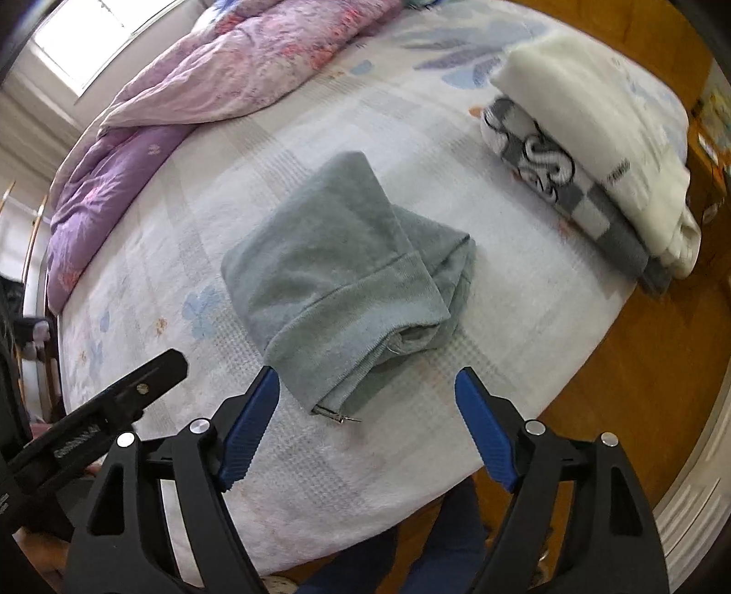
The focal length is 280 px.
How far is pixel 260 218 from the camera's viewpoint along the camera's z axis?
0.457m

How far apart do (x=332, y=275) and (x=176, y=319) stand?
34.3cm

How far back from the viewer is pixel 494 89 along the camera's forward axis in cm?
44.4

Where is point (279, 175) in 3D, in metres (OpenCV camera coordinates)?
(-0.161, -0.229, 0.478)

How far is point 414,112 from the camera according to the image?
461mm

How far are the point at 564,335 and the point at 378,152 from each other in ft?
1.375

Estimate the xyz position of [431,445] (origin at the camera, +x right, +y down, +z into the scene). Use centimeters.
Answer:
(8.6, 19.3, 32.4)

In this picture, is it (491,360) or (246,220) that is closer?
(491,360)

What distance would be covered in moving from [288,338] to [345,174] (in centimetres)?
21.4

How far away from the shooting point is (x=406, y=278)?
0.341m

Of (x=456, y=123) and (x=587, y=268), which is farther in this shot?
(x=456, y=123)

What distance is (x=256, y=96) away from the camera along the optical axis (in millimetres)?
518

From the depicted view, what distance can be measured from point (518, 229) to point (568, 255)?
0.299 feet

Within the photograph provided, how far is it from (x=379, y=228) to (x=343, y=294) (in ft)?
0.312

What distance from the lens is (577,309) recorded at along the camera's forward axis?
32.5 centimetres

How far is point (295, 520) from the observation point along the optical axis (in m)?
0.320

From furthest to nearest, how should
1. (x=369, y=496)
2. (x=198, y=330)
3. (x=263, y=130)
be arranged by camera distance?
(x=263, y=130)
(x=198, y=330)
(x=369, y=496)

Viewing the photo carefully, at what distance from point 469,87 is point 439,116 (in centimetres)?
14.2

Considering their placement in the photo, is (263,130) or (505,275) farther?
(263,130)

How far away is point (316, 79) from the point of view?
21.72 inches

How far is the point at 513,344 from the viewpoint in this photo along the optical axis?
1.094ft

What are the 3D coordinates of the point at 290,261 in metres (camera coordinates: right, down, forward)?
(-0.088, -0.041, 0.322)

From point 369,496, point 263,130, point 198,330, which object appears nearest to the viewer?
point 369,496
